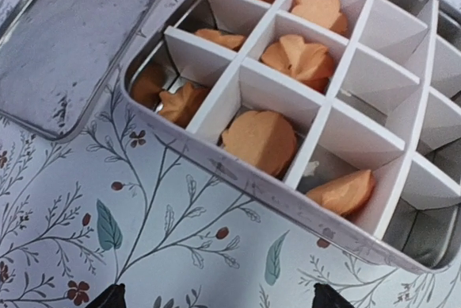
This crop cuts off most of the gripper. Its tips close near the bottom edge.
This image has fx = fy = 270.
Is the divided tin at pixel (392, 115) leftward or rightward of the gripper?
Right

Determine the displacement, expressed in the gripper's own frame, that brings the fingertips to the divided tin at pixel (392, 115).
4.3 in to the right, 2.1 in up and 3.2 in forward

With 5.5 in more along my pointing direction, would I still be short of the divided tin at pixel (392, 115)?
No

